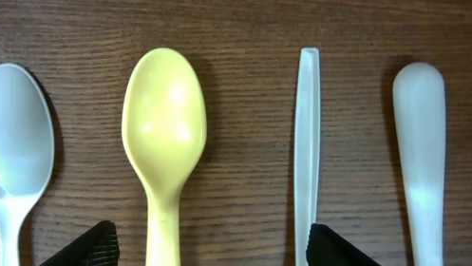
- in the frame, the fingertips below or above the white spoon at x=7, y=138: Below
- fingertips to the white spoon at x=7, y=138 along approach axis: 37 mm
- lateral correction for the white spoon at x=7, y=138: Left
